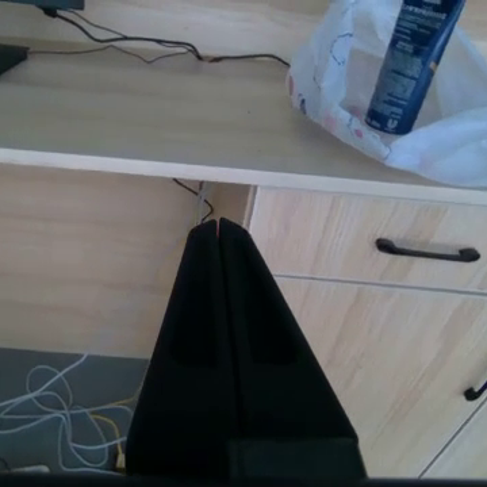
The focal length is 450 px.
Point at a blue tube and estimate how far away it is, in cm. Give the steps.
Location: (437, 20)
Edges: (386, 53), (436, 70)
Apparent span = sqrt((436 - 386)**2 + (70 - 53)**2) = 53 px
True span ~ 6.1 cm
Distance = focal length * true span / apparent span = 450 * 6.1 / 53 = 51.8 cm
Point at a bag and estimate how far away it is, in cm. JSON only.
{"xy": [474, 144], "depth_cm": 47.3}
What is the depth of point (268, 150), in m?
0.54
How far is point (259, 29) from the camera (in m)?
0.83
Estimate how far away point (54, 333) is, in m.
1.36
